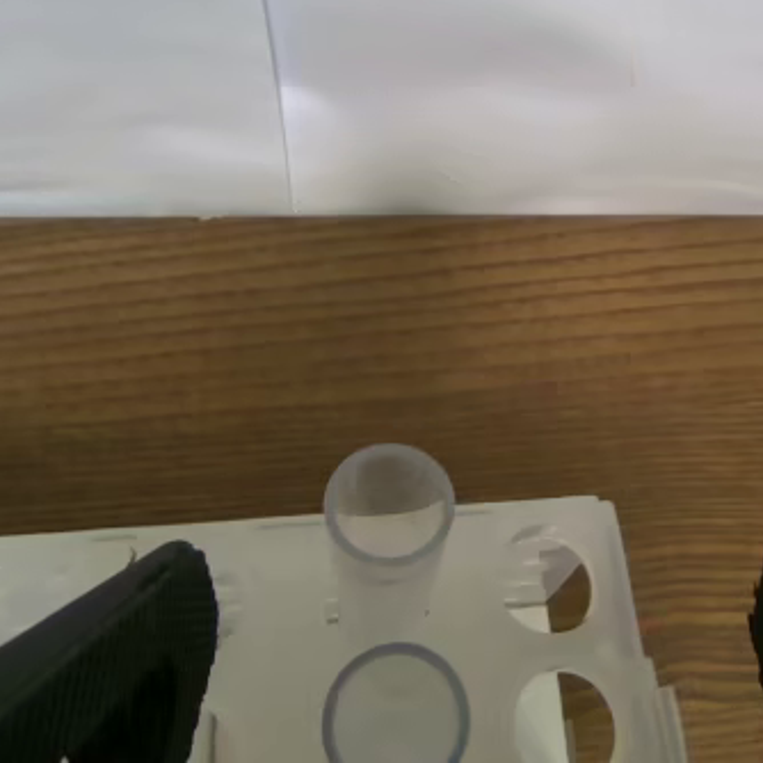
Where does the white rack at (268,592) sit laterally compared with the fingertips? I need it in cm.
Left 3.8 cm

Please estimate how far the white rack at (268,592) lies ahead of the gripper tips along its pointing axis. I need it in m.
About 0.016 m

